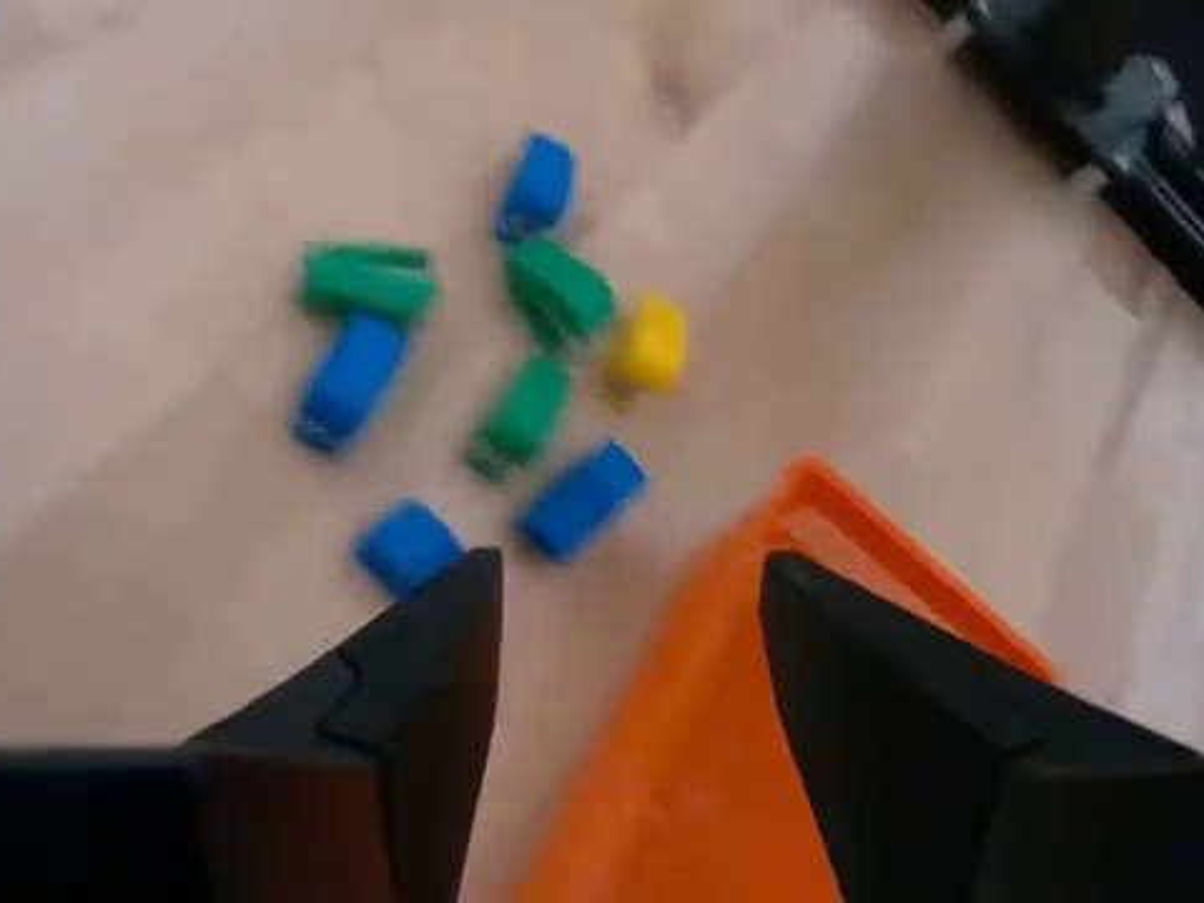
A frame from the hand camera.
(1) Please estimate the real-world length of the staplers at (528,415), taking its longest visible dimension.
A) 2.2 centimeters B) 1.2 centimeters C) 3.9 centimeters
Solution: C)
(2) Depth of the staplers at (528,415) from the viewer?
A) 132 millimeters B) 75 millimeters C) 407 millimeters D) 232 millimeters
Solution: D)
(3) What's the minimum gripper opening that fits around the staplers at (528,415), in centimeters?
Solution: 1.8 centimeters.
